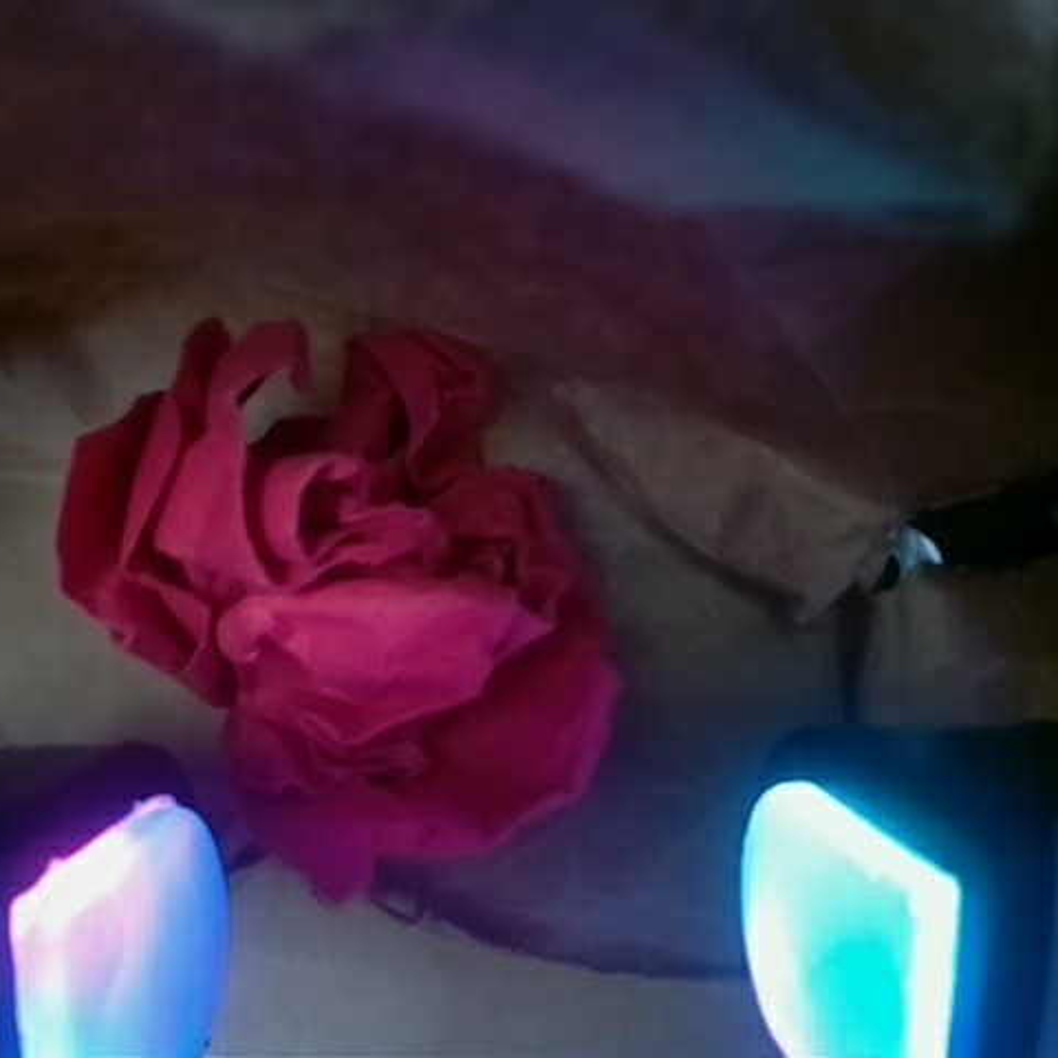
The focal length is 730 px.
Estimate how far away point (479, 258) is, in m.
0.08
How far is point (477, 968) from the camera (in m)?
0.09
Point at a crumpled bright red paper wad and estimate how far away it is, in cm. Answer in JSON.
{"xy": [353, 609], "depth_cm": 6.4}
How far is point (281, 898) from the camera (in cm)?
9.2
